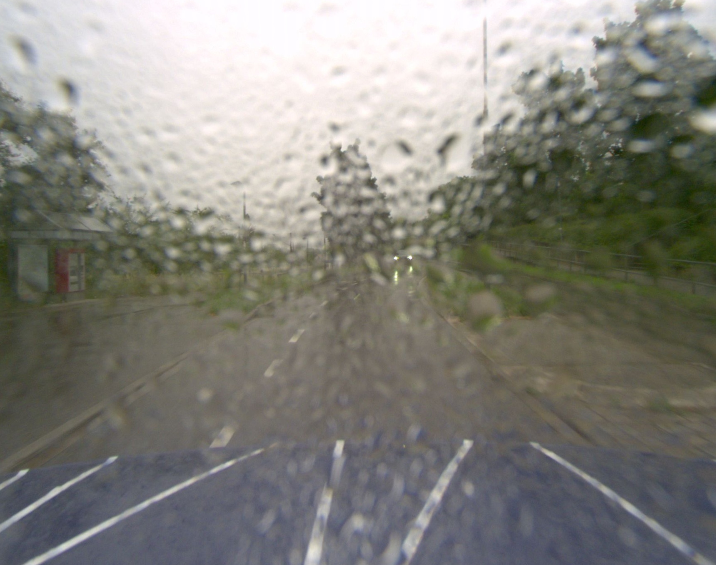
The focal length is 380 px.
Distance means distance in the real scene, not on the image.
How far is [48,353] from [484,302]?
27.6ft

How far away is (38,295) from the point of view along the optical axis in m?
11.9

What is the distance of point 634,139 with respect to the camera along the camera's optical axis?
60.3ft

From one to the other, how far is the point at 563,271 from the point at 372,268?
14.5 meters

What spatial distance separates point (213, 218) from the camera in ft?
96.8

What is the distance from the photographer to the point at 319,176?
3107cm

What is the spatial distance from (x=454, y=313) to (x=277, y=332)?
3770mm

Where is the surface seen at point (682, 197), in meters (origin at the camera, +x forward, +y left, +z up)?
(22.65, -18.78, 5.05)

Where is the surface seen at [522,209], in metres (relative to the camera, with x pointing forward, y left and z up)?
(43.52, -18.53, 8.38)

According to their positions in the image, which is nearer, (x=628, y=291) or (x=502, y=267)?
(x=628, y=291)

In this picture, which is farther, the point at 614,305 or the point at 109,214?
the point at 109,214

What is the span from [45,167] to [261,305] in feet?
29.9

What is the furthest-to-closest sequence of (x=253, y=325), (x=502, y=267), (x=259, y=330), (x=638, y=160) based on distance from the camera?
(x=502, y=267), (x=638, y=160), (x=253, y=325), (x=259, y=330)

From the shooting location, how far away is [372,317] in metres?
8.82

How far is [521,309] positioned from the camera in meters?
8.30

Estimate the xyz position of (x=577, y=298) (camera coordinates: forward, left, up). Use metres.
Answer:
(14.27, -7.92, -0.52)

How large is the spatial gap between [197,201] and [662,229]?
2861 centimetres

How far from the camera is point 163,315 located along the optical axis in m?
10.3

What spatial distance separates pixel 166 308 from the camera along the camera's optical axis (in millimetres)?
11838

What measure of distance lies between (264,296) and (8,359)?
6116 millimetres

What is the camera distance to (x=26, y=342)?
23.5ft

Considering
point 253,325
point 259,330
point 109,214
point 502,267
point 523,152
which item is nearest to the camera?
point 259,330
